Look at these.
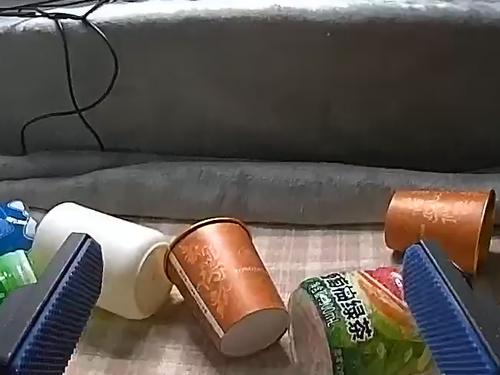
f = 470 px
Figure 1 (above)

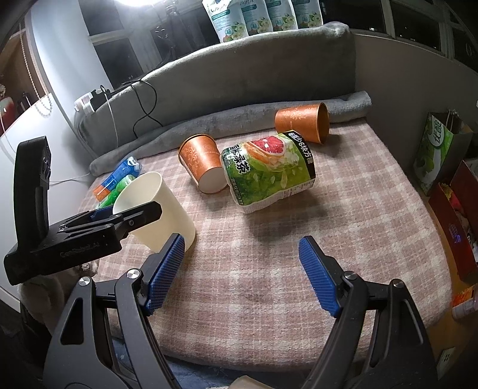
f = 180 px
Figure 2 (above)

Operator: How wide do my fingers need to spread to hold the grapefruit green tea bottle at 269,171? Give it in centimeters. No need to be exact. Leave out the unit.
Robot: 9
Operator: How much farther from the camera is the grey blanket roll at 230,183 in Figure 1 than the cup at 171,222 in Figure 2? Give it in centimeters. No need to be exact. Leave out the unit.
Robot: 24
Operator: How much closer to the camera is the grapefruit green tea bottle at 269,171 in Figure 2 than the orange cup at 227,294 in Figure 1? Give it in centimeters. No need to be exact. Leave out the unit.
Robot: 9
